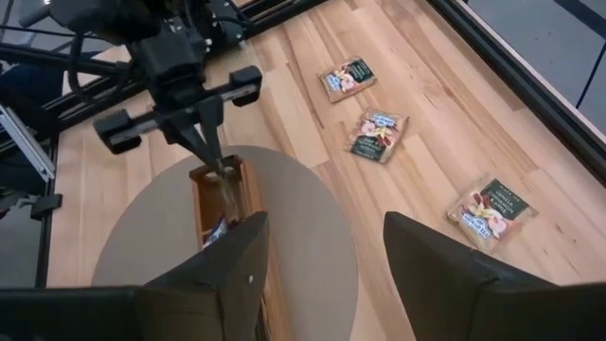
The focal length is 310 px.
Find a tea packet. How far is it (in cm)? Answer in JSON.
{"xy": [490, 213], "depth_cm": 33.7}
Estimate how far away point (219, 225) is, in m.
0.366
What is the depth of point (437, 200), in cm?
36.3
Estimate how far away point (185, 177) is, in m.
0.476
